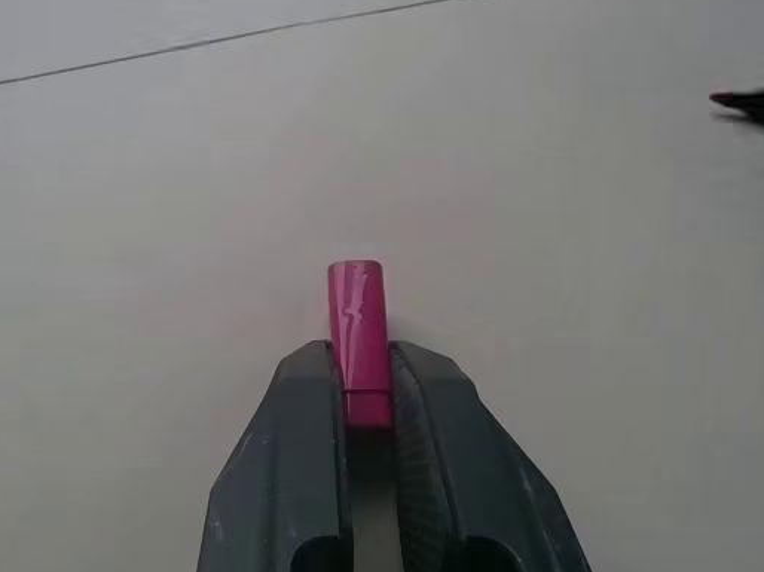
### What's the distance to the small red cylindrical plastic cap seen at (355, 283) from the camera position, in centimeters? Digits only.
9.9

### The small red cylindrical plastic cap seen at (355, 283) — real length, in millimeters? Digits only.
28

